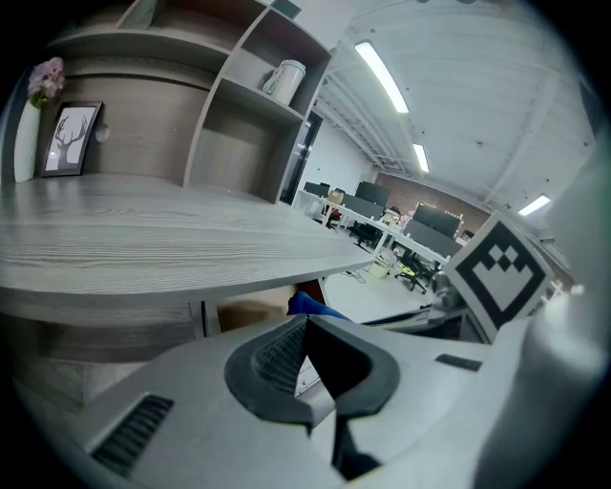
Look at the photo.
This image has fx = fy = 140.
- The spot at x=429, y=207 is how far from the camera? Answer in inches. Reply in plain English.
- From where the picture was taken, the spot at x=429, y=207 is about 61.8 in away.
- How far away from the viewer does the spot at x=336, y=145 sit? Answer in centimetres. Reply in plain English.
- The estimated depth of the spot at x=336, y=145 from the camera is 343.3 cm.
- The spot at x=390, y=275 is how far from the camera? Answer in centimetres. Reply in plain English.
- The spot at x=390, y=275 sits 246.0 cm from the camera.
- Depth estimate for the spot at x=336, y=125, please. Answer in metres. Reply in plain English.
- The distance from the camera to the spot at x=336, y=125 is 3.023 m.
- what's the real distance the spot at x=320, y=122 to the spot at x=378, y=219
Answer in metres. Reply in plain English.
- The spot at x=320, y=122 and the spot at x=378, y=219 are 2.814 m apart.
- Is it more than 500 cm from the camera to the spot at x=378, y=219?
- no
